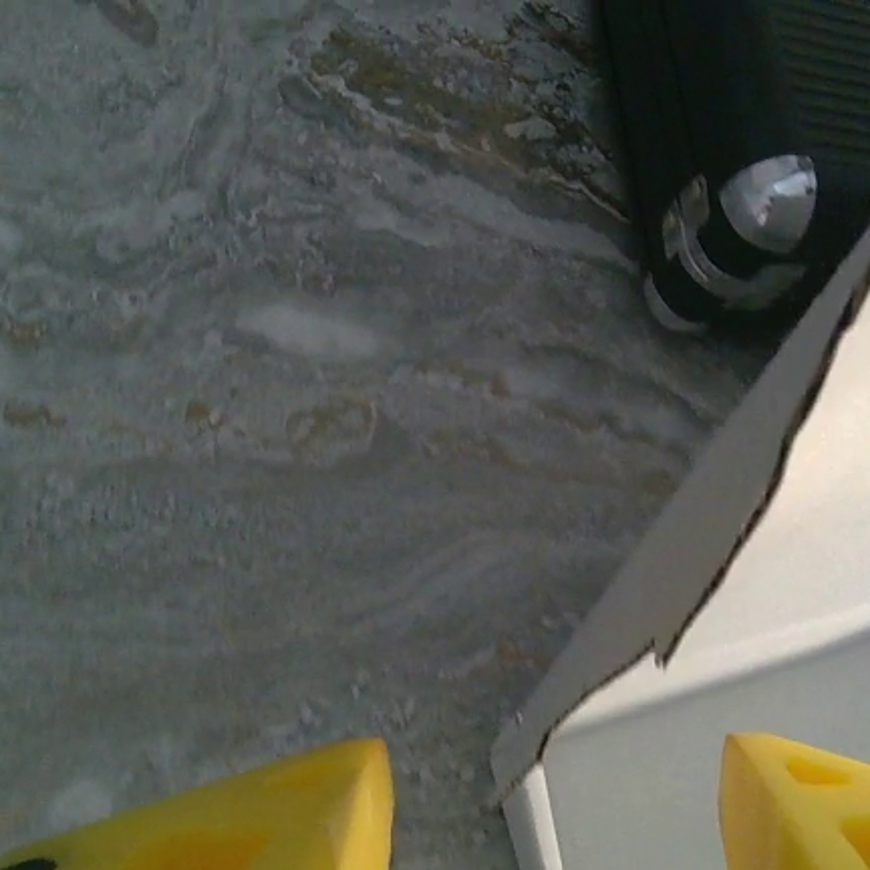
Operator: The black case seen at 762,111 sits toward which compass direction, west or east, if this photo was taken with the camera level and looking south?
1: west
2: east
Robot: 1: west
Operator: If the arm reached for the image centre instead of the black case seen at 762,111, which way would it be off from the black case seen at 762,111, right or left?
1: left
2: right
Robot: 1: left
